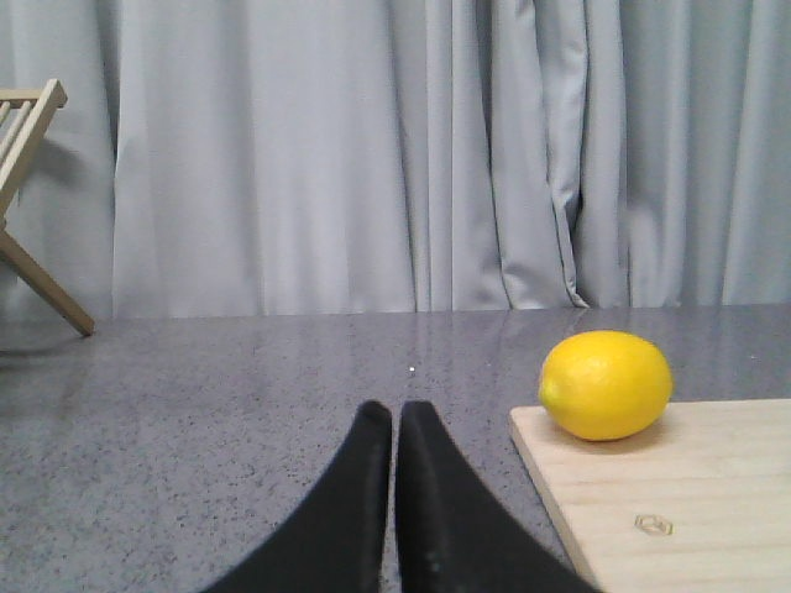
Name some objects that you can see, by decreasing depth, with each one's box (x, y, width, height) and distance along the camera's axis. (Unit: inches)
- gray curtain: [0, 0, 791, 318]; 28.0 in
- wooden rack: [0, 79, 94, 257]; 24.5 in
- yellow lemon: [539, 330, 135, 111]; 13.9 in
- wooden cutting board: [510, 399, 281, 194]; 12.4 in

